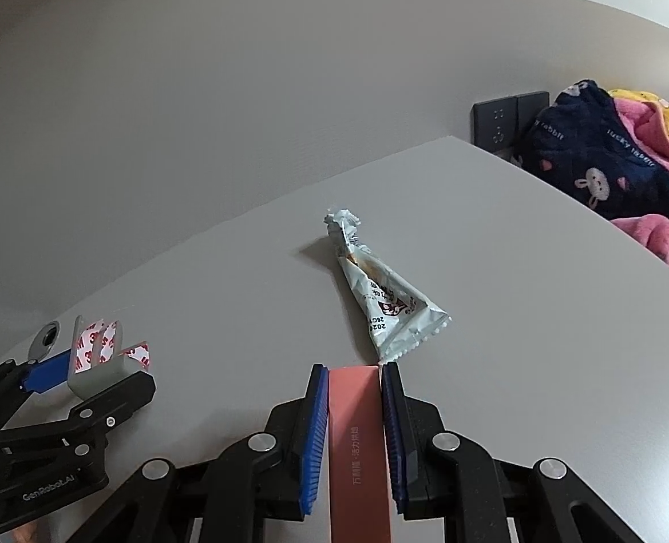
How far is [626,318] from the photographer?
184 millimetres

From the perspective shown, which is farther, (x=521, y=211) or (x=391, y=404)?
(x=521, y=211)

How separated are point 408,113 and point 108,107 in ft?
1.114

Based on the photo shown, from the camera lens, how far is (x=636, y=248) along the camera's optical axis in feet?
0.735

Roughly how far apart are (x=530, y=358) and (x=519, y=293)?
5.5cm

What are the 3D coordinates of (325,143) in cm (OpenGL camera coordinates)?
(-1.1, 14.5, -38.3)

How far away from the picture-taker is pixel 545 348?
7.49 inches

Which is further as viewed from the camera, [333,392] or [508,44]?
[508,44]

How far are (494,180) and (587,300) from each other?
6.97 inches

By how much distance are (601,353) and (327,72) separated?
35.5 centimetres

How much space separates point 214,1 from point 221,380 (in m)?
0.329

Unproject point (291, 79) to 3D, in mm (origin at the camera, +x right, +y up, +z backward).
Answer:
(-47, 197, -321)

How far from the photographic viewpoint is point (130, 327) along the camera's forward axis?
29.3 cm

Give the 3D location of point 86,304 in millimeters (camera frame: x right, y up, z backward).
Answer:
(-299, -35, -344)

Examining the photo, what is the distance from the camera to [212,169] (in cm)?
34.6

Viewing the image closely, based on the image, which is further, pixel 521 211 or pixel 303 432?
pixel 521 211

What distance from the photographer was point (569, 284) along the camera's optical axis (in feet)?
0.723

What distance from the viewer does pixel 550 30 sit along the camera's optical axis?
0.381m

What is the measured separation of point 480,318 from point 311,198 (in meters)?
0.230

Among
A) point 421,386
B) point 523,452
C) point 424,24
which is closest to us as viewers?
point 523,452

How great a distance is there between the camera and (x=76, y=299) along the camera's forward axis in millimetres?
349

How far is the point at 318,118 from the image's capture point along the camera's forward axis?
0.360 meters

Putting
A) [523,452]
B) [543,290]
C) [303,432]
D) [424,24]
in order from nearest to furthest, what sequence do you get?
[303,432] → [523,452] → [543,290] → [424,24]
